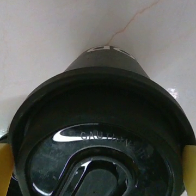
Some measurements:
How far does the takeout coffee located at (x=101, y=111) sit from the gripper fingertips?
Answer:
1.2 in
